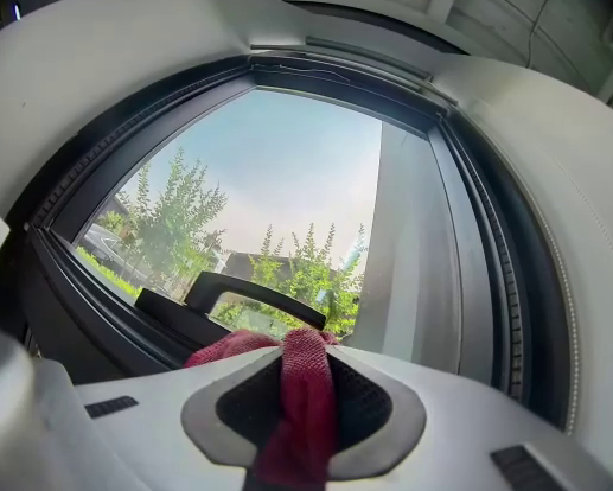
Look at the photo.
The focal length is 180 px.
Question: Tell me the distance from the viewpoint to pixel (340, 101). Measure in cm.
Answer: 53.7 cm

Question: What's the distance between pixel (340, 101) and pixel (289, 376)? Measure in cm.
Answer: 74.4 cm

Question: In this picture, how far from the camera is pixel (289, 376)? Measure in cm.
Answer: 7.3 cm

